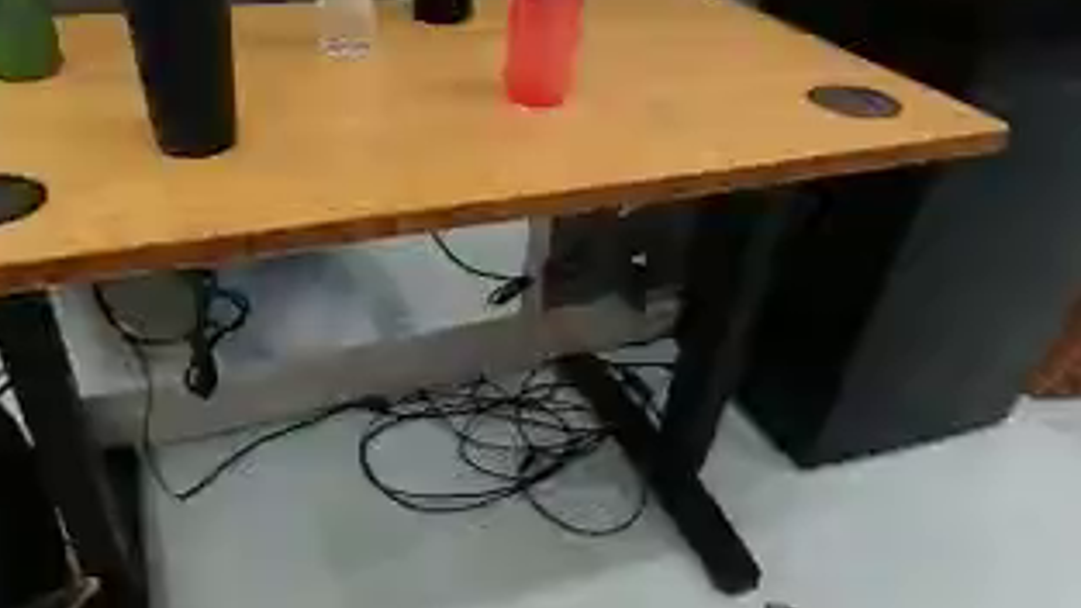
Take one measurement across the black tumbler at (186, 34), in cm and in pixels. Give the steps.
Real size: about 8.1 cm
Edge pixels: (132, 38), (228, 32)
Size in pixels = sqrt((228 - 132)^2 + (38 - 32)^2) = 96 px
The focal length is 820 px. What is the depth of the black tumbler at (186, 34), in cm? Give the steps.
Depth = focal length * real size / size in pixels = 820 * 8.1 / 96 = 69.2 cm
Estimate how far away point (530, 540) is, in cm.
131.1
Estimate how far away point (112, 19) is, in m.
1.049
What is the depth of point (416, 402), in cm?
154.7
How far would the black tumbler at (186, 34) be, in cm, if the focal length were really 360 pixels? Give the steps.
Depth = focal length * real size / size in pixels = 360 * 8.1 / 96 = 30.4 cm
